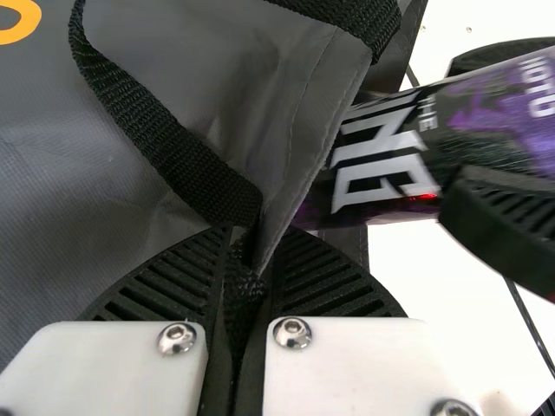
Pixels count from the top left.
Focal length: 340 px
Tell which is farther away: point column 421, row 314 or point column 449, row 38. Point column 449, row 38
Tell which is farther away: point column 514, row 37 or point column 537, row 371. Point column 514, row 37
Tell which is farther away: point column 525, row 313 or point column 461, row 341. Point column 525, row 313
